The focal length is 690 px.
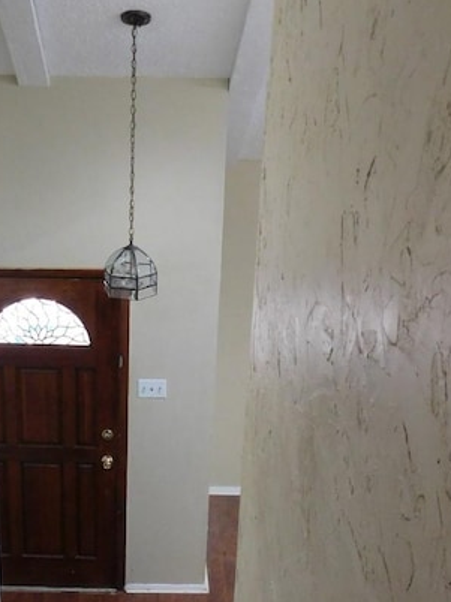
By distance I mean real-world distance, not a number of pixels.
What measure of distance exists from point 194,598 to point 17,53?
3.51 m

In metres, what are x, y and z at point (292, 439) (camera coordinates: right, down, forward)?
(0.13, 0.27, 1.34)

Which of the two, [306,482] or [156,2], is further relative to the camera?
[156,2]

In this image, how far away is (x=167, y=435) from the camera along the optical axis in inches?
174

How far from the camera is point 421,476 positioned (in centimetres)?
78

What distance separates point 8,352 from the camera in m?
4.34

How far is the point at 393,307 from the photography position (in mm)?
895

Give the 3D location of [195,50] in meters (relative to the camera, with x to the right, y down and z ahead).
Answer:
(-0.18, -1.33, 3.95)

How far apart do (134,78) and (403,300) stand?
3.63 meters

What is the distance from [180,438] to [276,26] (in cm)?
315

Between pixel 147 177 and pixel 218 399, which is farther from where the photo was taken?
pixel 218 399

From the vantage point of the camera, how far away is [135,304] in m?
4.34

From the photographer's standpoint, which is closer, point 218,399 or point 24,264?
point 24,264

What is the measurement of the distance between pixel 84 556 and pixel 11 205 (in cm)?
236

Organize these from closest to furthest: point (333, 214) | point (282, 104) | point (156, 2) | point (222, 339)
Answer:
1. point (333, 214)
2. point (282, 104)
3. point (156, 2)
4. point (222, 339)

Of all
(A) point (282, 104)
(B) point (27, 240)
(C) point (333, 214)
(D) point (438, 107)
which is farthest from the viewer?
(B) point (27, 240)

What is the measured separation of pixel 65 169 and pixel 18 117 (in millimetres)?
413

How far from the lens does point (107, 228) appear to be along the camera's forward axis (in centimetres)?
434

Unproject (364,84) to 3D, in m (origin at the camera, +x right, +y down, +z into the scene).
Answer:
(0.19, -0.30, 1.05)

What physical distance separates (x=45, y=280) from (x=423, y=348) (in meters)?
3.79

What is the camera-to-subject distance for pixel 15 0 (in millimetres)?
3223

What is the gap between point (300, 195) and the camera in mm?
1396

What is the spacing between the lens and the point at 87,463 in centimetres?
444
